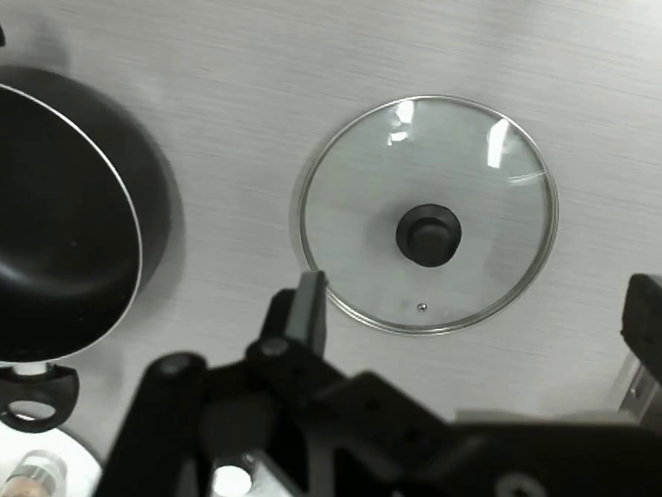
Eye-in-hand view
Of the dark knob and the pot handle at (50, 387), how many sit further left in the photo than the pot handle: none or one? none
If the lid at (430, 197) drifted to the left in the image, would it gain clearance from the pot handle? no
